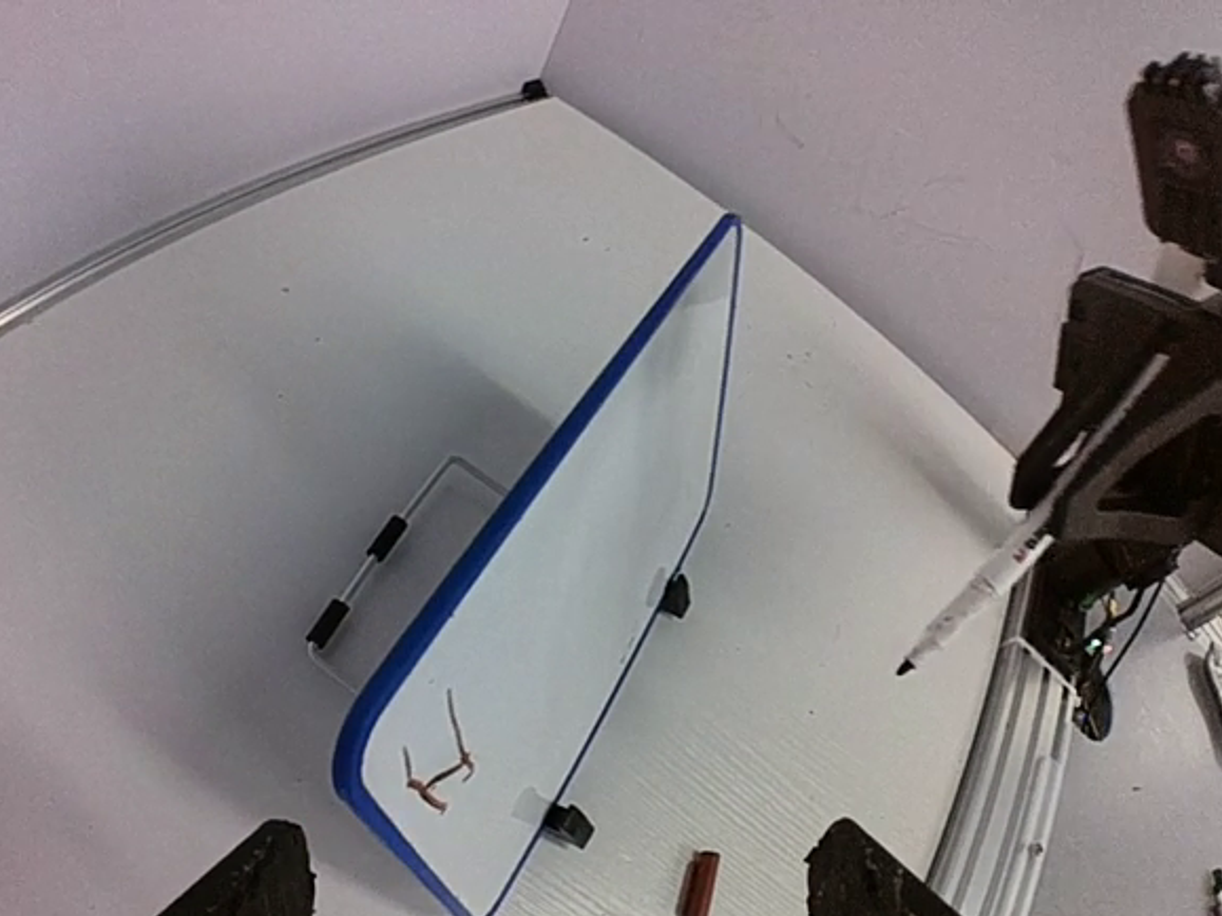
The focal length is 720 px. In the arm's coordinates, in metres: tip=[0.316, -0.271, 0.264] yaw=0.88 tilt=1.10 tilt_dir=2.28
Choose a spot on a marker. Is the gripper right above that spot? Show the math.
Marker: at (1022, 547)
Where the gripper would land: (386, 911)
Gap right in the image ~ 0.121 m
Gap up in the image ~ 0.070 m
Image right, in the arm's axes = (cos(yaw), sin(yaw)) = (cos(0.88), sin(0.88)) = (0.637, 0.771)
Image up, in the arm's axes = (-sin(yaw), cos(yaw)) = (-0.771, 0.637)
Move = gap right * image right + gap up * image up = 0.121 * (0.637, 0.771) + 0.070 * (-0.771, 0.637) = (0.023, 0.138) m
Target = tip + move = (0.316, -0.271) + (0.023, 0.138) = (0.339, -0.133) m
Length of the move = sqrt(0.023**2 + 0.138**2) = 0.140 m
Lined up (within 0.02 m)? 0.140 >= 0.02, so no
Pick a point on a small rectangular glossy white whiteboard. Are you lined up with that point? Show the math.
Small rectangular glossy white whiteboard: at (535, 623)
Where the gripper would land: (386, 911)
Gap right in the image ~ 0.023 m
Gap up in the image ~ 0.087 m
Image right, in the arm's axes = (cos(yaw), sin(yaw)) = (cos(0.88), sin(0.88)) = (0.637, 0.771)
Image up, in the arm's axes = (-sin(yaw), cos(yaw)) = (-0.771, 0.637)
Move = gap right * image right + gap up * image up = 0.023 * (0.637, 0.771) + 0.087 * (-0.771, 0.637) = (-0.052, 0.073) m
Target = tip + move = (0.316, -0.271) + (-0.052, 0.073) = (0.264, -0.198) m
Length of the move = sqrt((-0.052)**2 + 0.073**2) = 0.090 m
Lined up (within 0.02 m)? 0.090 >= 0.02, so no
